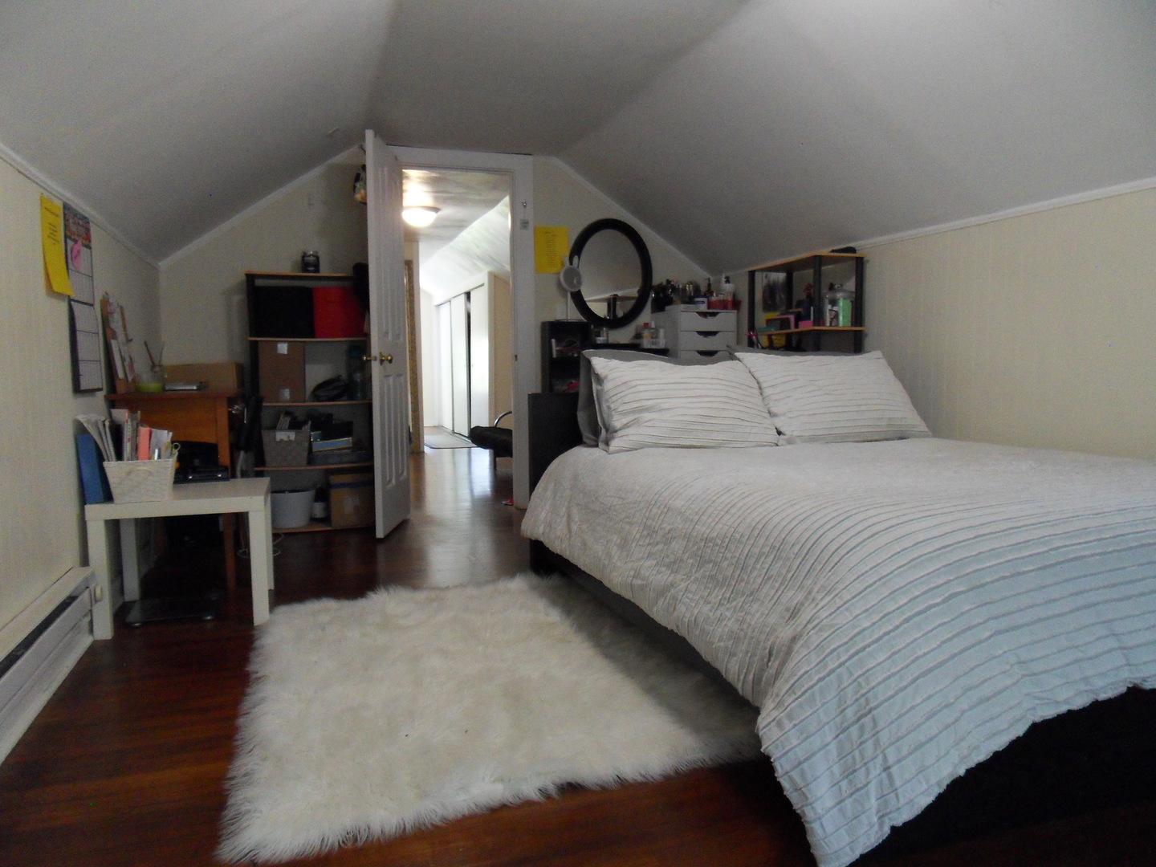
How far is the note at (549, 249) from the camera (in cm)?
495.1
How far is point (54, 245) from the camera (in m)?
2.34
